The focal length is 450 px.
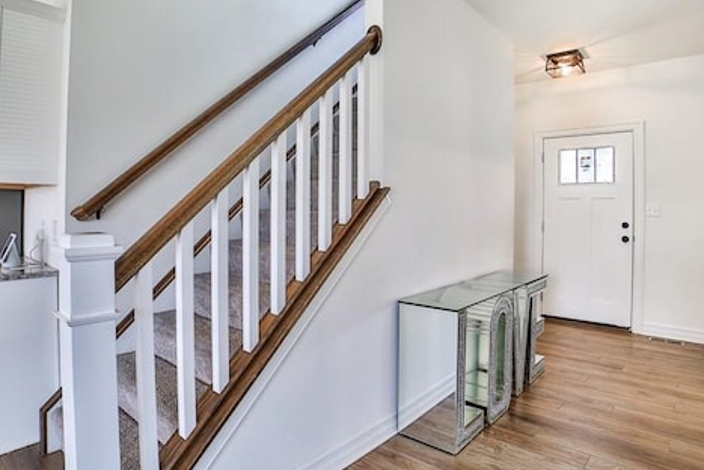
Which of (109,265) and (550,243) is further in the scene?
(550,243)

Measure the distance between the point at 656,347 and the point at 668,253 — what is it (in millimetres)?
849

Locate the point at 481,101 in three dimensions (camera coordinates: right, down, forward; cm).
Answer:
(94, -97, 321)

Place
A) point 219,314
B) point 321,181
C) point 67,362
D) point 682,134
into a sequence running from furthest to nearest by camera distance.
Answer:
point 682,134 > point 321,181 > point 219,314 > point 67,362

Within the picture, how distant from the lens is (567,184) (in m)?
4.53

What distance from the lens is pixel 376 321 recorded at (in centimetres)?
226

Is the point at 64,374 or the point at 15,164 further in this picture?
the point at 15,164

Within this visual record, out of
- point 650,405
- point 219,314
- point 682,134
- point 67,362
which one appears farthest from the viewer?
point 682,134

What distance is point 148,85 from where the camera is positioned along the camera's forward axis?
232 centimetres

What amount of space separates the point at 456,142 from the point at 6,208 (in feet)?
9.24

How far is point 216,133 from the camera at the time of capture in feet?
8.54

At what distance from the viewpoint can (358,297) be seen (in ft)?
7.04

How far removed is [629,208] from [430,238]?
8.57ft

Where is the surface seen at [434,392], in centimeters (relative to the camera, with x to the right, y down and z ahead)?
(49, 93, 269)

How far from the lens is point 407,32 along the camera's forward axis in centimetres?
243

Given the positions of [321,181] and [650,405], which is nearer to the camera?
[321,181]

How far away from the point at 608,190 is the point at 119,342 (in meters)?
4.28

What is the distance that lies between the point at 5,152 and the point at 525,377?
3.24 metres

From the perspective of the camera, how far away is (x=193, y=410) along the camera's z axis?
1499mm

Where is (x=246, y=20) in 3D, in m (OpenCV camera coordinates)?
(-0.66, -1.34, 2.74)

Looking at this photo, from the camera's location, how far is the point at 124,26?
2.23 meters

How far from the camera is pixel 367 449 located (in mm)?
2204

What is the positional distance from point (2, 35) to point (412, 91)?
204 centimetres
